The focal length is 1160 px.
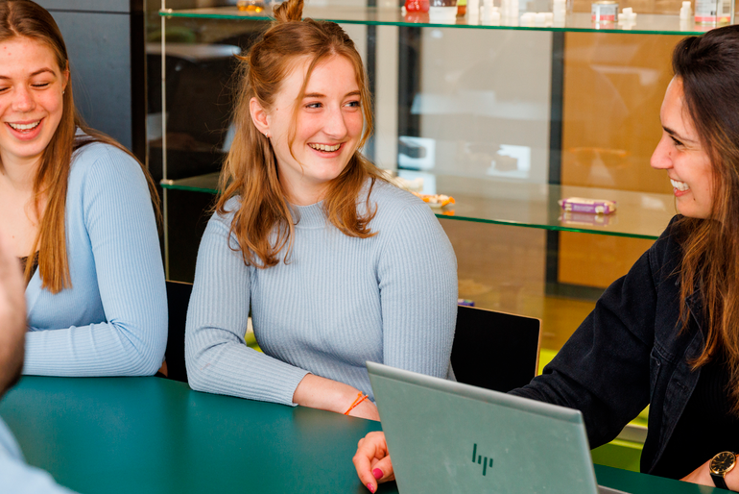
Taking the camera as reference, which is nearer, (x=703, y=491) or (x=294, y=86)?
(x=703, y=491)

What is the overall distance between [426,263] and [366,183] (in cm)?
21

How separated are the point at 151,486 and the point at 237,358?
0.51 m

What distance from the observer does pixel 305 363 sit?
2.09 meters

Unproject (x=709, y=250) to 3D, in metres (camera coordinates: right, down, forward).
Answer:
(0.49, 0.00, 1.70)

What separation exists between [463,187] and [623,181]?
464 mm

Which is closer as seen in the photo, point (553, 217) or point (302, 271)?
point (302, 271)

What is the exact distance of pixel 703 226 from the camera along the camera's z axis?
1.74 meters

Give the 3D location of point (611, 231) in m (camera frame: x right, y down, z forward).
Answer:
(0.59, -0.04, 2.90)

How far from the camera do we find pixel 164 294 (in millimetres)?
2138

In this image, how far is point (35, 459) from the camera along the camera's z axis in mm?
1523

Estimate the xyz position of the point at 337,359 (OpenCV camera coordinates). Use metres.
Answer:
(-0.06, 0.20, 2.08)

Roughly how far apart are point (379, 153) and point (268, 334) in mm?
1784

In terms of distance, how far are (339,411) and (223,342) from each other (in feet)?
0.91

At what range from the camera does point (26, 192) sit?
232 cm

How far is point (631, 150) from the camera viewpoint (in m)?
3.49

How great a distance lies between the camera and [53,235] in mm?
2164

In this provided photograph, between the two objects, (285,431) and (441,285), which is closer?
(285,431)

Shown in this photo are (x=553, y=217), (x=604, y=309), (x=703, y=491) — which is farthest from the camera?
(x=553, y=217)

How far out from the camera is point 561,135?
360 cm

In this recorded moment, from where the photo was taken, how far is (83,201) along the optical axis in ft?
7.21

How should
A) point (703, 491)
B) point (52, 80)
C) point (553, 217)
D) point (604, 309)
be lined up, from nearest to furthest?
1. point (703, 491)
2. point (604, 309)
3. point (52, 80)
4. point (553, 217)

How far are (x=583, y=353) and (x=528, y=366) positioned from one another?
22 centimetres
